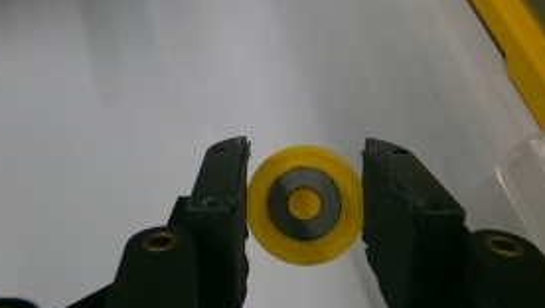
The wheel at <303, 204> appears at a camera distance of 9 centimetres.
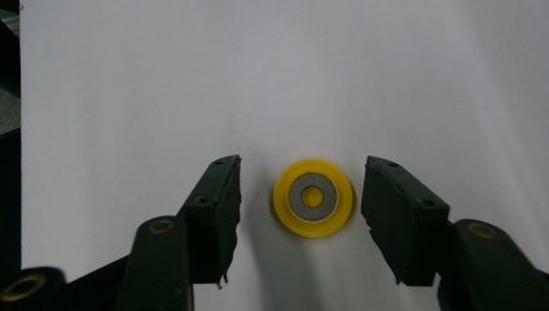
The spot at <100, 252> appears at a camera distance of 12 centimetres.
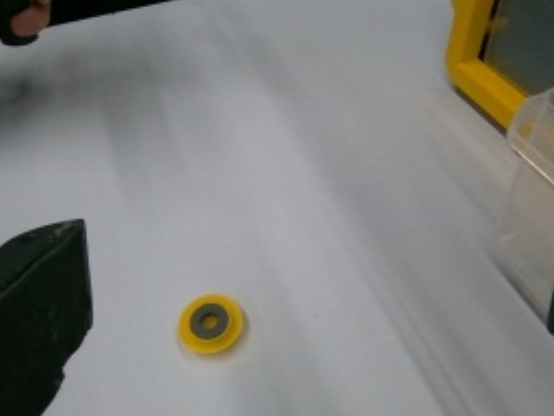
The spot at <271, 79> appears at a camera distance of 35 centimetres.
